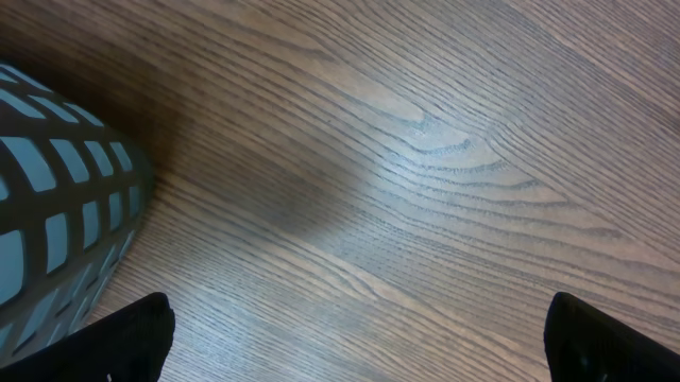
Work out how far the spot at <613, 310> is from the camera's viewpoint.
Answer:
11.1 inches.
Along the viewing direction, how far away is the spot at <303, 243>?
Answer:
9.9 inches.
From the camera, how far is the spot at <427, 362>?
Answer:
10.9 inches.
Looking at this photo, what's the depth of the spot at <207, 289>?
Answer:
10.0 inches.
